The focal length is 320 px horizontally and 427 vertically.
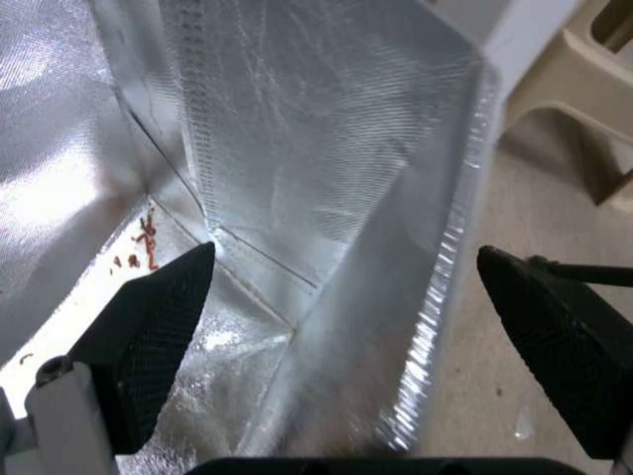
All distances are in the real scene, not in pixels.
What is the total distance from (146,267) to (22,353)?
10.0 centimetres

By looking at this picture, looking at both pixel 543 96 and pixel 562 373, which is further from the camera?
pixel 543 96

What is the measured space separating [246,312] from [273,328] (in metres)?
0.03

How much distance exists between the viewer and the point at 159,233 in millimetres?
310

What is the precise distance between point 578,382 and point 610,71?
1.394 feet

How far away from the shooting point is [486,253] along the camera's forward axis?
11.6cm

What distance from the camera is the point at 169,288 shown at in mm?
85

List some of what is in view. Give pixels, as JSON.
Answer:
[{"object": "carpet", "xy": [487, 370]}]

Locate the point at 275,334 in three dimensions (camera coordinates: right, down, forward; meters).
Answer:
(-0.042, 0.068, 0.307)

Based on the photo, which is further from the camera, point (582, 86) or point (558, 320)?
point (582, 86)

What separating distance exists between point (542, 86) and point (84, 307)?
1.751 feet

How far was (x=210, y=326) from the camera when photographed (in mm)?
293

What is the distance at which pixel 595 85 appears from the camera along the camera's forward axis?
37.3cm

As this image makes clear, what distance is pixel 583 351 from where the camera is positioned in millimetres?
74

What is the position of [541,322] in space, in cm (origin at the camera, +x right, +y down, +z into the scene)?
(6.1, 1.7, 8.7)

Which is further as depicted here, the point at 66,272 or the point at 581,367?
the point at 66,272

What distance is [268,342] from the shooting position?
0.30 meters

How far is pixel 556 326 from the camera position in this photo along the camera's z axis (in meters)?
0.08
